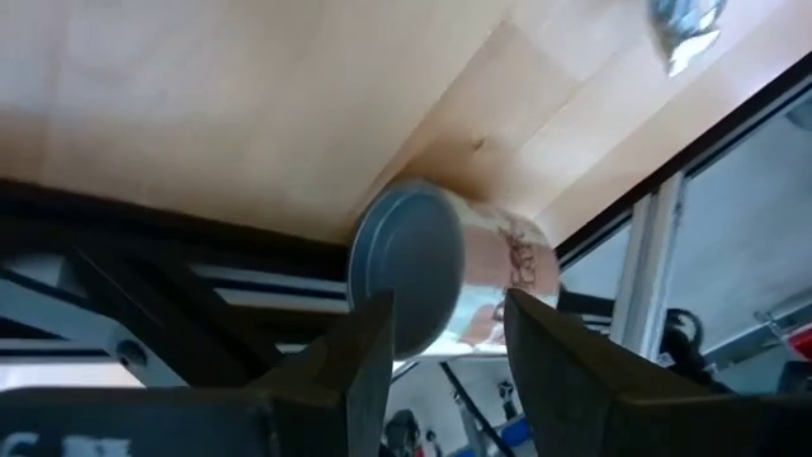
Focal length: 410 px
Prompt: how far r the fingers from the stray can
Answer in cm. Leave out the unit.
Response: 3.5

